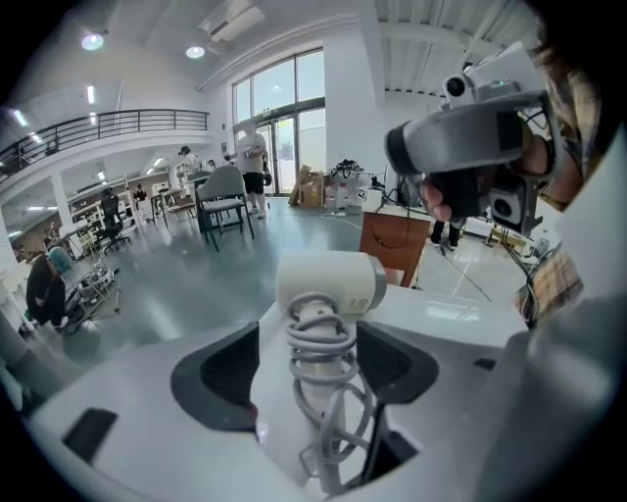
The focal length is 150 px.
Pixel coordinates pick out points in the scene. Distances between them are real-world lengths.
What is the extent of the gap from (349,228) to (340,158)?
2.12 m

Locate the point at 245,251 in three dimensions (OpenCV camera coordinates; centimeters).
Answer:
(-63.0, 0.7, 136.2)

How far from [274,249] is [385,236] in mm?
1000

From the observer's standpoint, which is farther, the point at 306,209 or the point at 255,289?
the point at 306,209

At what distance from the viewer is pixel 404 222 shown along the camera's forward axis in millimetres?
710

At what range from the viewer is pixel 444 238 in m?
1.79

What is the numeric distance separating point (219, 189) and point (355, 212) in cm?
228.4

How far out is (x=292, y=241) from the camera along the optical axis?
1.57 metres

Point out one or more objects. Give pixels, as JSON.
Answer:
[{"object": "hair dryer", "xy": [328, 285]}]

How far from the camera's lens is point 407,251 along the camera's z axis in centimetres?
76.5

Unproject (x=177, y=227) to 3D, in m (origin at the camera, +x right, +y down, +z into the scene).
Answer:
(-2.517, -0.435, 2.230)

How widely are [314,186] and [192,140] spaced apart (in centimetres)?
483.7

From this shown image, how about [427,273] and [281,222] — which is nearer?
[427,273]

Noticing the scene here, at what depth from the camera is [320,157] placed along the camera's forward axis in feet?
11.12

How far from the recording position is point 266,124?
3.56m

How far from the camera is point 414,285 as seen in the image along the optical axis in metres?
1.13

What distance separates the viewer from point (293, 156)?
146.20 inches

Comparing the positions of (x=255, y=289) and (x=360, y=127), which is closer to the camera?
(x=255, y=289)
